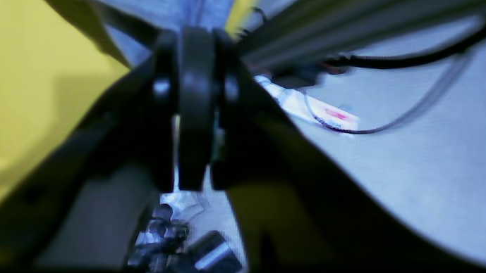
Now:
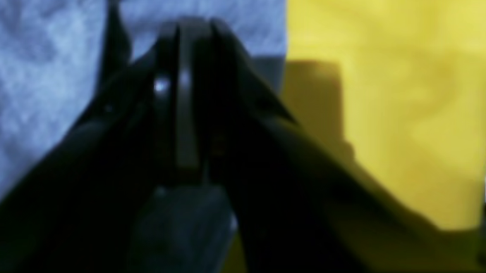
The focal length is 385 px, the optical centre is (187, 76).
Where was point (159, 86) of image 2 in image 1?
on the gripper
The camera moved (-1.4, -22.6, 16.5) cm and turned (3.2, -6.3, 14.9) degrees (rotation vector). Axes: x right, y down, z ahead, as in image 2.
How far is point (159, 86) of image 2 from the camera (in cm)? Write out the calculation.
In image 1: it moves with the camera, so can't triangulate
Depth ≈ 9.6 cm
